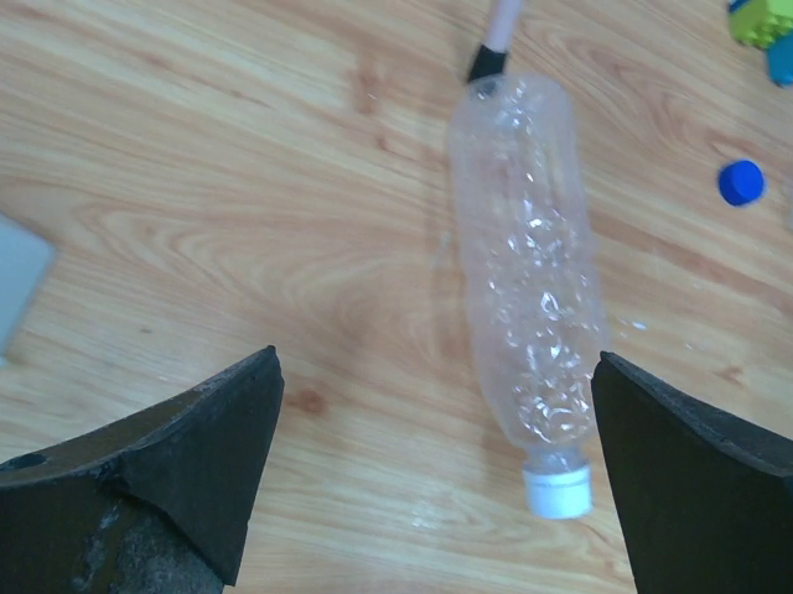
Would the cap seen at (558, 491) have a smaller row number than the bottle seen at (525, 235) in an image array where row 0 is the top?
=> No.
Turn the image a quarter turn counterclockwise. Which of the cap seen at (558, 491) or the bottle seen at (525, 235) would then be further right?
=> The cap.
